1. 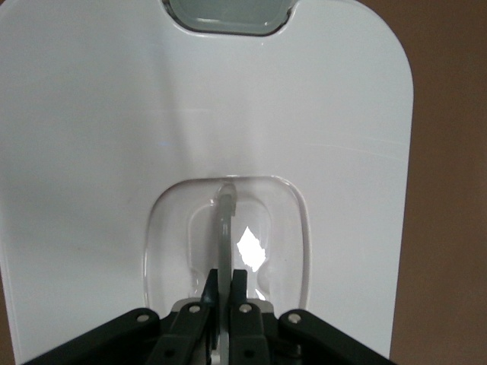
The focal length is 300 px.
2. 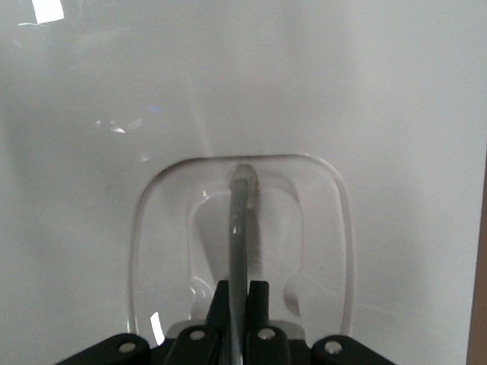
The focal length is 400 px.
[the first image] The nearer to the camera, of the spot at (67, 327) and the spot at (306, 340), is the spot at (306, 340).
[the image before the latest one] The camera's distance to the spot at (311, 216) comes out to 19.1cm.
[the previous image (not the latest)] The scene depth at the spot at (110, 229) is 16.0cm.
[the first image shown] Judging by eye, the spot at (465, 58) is 36.7cm from the camera.
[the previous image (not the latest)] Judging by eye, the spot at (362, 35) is 17.1cm from the camera.
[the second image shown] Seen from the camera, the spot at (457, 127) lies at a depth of 15.1cm.
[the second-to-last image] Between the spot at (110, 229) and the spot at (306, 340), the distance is 11.6cm.
